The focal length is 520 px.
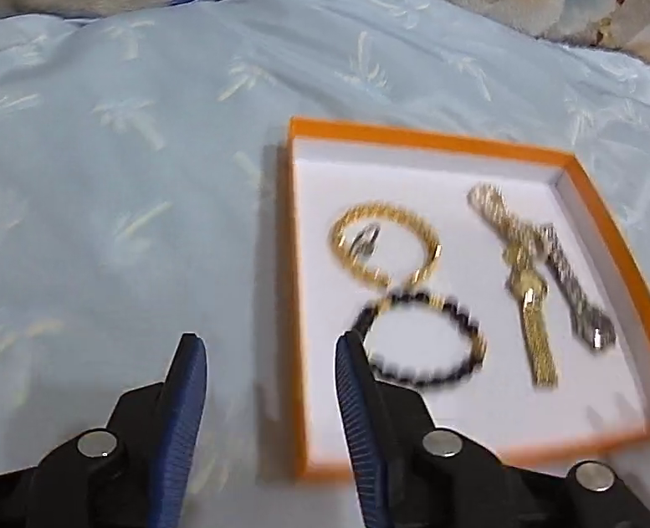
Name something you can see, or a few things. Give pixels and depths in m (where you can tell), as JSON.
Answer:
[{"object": "gold watch", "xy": [530, 314], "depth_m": 0.271}, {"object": "pearl bracelet", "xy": [491, 205]}, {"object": "black bead bracelet", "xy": [464, 327]}, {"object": "orange box", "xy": [639, 290], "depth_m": 0.266}, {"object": "silver watch", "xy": [571, 289], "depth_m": 0.286}, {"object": "silver ring", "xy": [363, 240]}]

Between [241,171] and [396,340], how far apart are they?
0.435 feet

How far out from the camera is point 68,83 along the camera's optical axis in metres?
0.299

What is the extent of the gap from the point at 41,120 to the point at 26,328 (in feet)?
0.472

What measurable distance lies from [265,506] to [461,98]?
11.62 inches

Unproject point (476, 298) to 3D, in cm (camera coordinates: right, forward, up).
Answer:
(8.3, 27.4, -2.0)

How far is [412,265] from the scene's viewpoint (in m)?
0.279

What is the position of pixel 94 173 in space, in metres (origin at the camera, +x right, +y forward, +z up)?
(-0.130, 0.267, 0.050)

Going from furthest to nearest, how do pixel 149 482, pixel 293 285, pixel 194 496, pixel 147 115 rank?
pixel 147 115
pixel 293 285
pixel 194 496
pixel 149 482

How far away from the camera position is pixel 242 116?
12.55 inches

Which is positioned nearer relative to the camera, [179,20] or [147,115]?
[147,115]

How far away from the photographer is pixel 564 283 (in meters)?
0.288

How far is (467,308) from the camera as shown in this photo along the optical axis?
26.9cm

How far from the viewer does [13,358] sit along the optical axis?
196mm

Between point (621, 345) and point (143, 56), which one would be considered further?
point (143, 56)

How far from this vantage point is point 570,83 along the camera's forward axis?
38.6 centimetres

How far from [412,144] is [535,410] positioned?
178 millimetres

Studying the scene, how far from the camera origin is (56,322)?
0.696 ft
